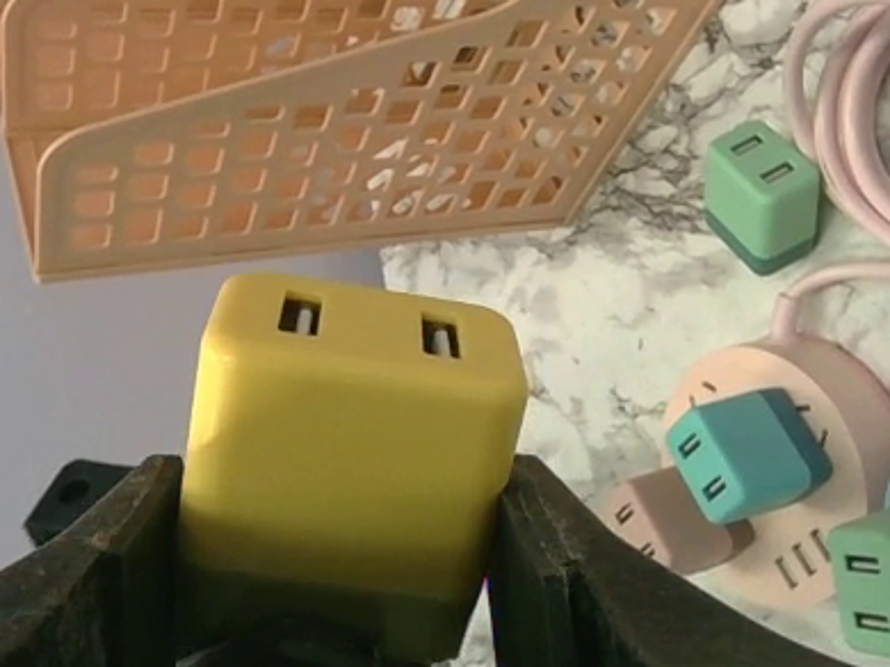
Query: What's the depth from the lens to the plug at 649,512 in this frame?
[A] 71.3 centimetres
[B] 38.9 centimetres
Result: B
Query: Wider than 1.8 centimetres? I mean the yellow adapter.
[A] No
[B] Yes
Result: B
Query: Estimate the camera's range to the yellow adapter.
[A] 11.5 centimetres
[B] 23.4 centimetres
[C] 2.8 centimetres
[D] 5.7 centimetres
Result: A
